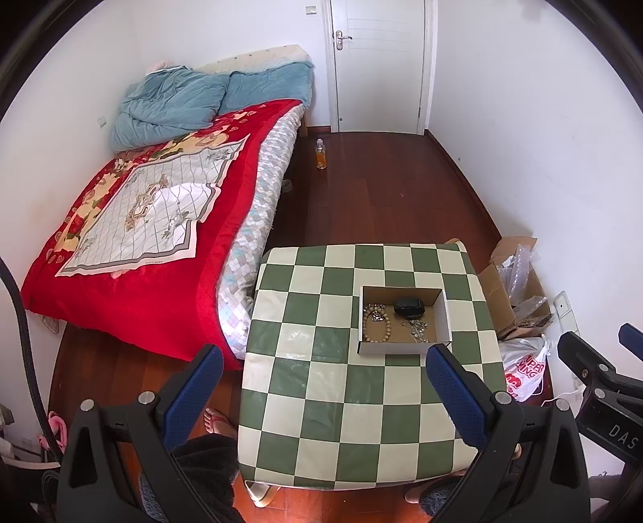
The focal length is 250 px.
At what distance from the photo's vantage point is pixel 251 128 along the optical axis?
3.626 feet

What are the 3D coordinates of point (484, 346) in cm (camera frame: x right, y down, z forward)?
(35.3, 16.2, 43.8)

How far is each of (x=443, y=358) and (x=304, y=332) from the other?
1.385ft

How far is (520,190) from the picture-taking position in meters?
0.85

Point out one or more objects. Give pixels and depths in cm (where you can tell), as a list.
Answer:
- shallow white cardboard box (364, 322)
- bottle (320, 155): 156.1 cm
- red blanket (216, 243): 59.8 cm
- black case (409, 307): 46.6 cm
- green-and-cream checked cloth (322, 382): 43.3 cm
- plastic bag (523, 370): 59.4 cm

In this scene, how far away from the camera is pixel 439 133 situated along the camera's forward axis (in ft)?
5.57

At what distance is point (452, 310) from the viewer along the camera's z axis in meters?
0.50

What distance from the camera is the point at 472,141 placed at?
1220 millimetres

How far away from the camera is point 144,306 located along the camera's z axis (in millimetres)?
519

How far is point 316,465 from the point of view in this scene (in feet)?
1.10

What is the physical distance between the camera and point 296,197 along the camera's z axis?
145.5 centimetres

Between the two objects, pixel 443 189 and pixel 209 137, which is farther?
pixel 443 189

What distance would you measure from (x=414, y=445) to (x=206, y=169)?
3.583ft

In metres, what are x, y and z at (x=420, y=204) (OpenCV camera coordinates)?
(0.588, -0.413, 1.363)

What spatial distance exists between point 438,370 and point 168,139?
6.229 feet

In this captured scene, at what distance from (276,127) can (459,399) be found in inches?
53.05

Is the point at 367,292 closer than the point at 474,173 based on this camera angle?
Yes

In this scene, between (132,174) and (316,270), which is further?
(132,174)
